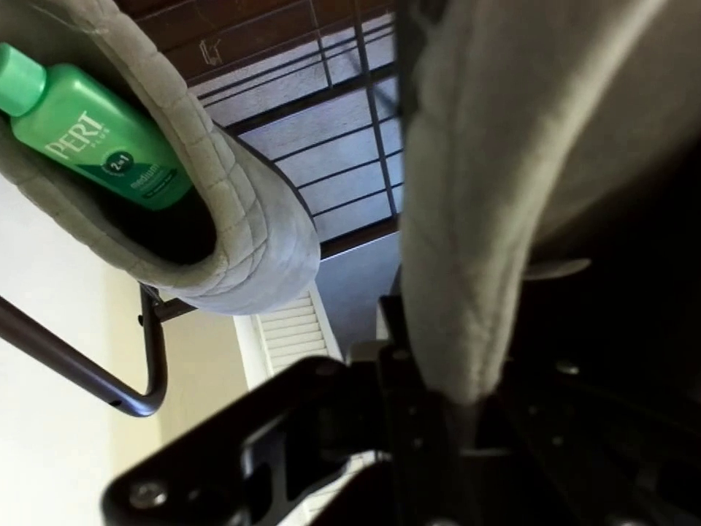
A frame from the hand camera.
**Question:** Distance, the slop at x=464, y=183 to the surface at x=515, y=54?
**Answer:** 0.9 in.

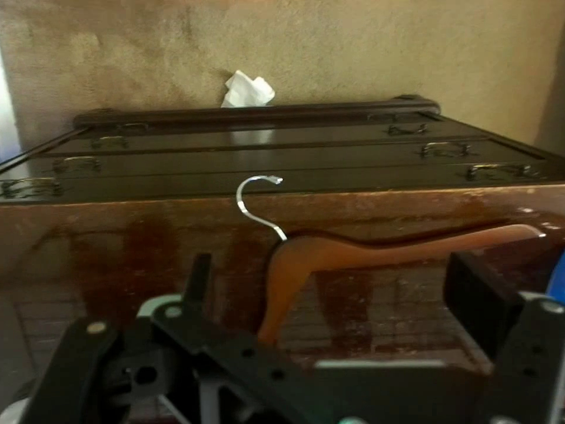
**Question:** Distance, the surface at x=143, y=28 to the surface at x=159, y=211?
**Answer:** 32.8 in.

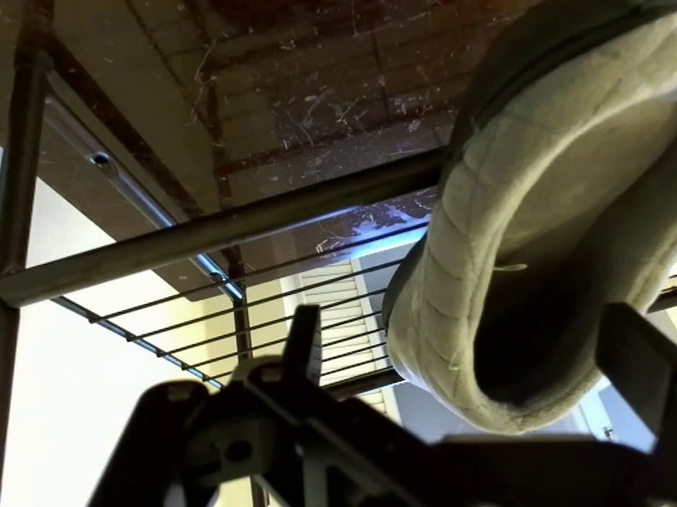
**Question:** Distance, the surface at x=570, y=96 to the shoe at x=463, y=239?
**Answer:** 2.1 in.

